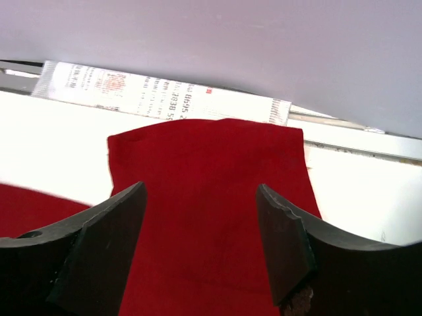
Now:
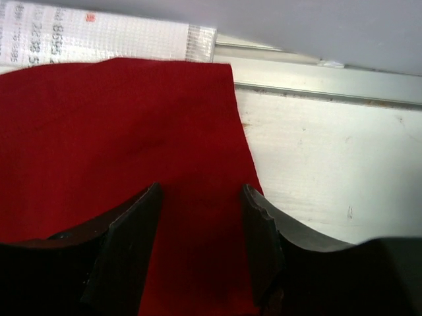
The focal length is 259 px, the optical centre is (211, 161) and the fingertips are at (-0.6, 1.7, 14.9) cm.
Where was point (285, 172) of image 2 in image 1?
[338, 204]
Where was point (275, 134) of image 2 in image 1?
[331, 176]
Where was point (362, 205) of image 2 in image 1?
[395, 233]
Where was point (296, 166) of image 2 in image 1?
[346, 200]
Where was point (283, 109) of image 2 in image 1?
[336, 160]
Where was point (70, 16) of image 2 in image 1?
[196, 89]
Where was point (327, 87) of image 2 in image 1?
[370, 147]
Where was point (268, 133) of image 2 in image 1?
[325, 175]
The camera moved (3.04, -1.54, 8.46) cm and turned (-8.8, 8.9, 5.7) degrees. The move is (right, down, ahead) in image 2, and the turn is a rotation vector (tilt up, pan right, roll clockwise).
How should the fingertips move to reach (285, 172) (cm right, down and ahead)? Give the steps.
Match in image 1: (338, 204)
Lens distortion: small
With the camera's turn undone = (338, 204) rotated by (8.8, -8.9, -5.7) degrees = (292, 152)
Shift in y = 152 - 172 = -20 px
Pixels from centre = 152 - 161 = -9 px
Depth = (focal length * move down - pixels from centre * move ahead) / shift = (259 * (-1.54) - (-9) * 8.46) / (-20) = (-398.86 - (-76.14)) / (-20) = -322.72 / (-20) = 16.1 cm
Right of the camera = (x - centre x) * depth / focal length = (285 - 211) * 16.1 / 259 = 4.6 cm
Down from the camera = (y - centre y) * depth / focal length = (172 - 161) * 16.1 / 259 = 0.7 cm
From the fingertips = (right, down, depth) - fingertips = (4.6, 0.7, 16.1) - (-0.6, 1.7, 14.9) = (5.2, -1.0, 1.2) cm
Between the fingers? no
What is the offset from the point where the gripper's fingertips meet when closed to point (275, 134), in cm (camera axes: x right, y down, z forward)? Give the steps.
Match in image 1: (331, 176)
Lens distortion: small
With the camera's turn undone = (331, 176) rotated by (8.8, -8.9, -5.7) degrees = (285, 127)
Shift in x = 285 - 275 = 10 px
Pixels from centre = 285 - 211 = 74 px
Depth = (focal length * move right - pixels from centre * move ahead) / shift = (259 * 3.04 - 74 * 8.46) / 10 = (787.36 - 626.04) / 10 = 161.32 / 10 = 16.1 cm
Right of the camera = (x - centre x) * depth / focal length = (275 - 211) * 16.1 / 259 = 4.0 cm
Down from the camera = (y - centre y) * depth / focal length = (134 - 161) * 16.1 / 259 = -1.7 cm
From the fingertips = (right, down, depth) - fingertips = (4.0, -1.7, 16.1) - (-0.6, 1.7, 14.9) = (4.6, -3.4, 1.2) cm
Between the fingers? no
